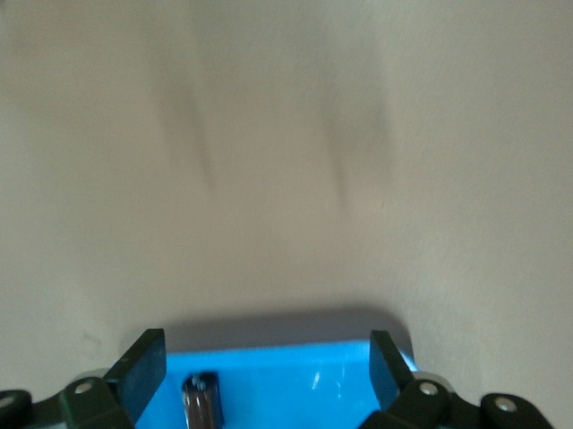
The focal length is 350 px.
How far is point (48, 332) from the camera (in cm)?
34.0
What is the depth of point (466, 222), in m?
0.234
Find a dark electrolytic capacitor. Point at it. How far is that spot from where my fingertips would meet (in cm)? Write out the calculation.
Where the fingertips would meet: at (267, 349), depth ~ 16.4 cm
Dark electrolytic capacitor: at (201, 398), depth ~ 28.9 cm
Ahead = object depth - fingertip depth = 28.9 - 16.4 = 12.5 cm
Right of the fingertips ~ -6.3 cm
Down from the fingertips ~ 8.9 cm
Total distance = sqrt(ahead**2 + right**2 + down**2) = sqrt(12.5**2 + (-6.3)**2 + 8.9**2) = 16.6 cm
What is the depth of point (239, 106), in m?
0.249
